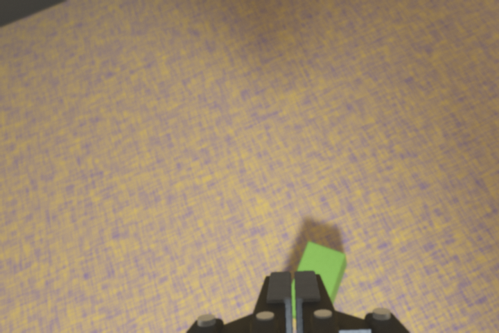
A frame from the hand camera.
- aligned with the box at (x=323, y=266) within 0.03 m? Reply YES or NO.
- NO.
- My fingers need to get to the spot at (x=491, y=198). Left or right, up or down, forward or back, by how much each? [meters] Round it.
- You'd move 0.20 m to the right, 0.00 m up and 0.28 m forward.
- Using the camera on the wrist, should the hand be nudged up or down to point right at the spot at (x=437, y=101)?
- Looks like up.
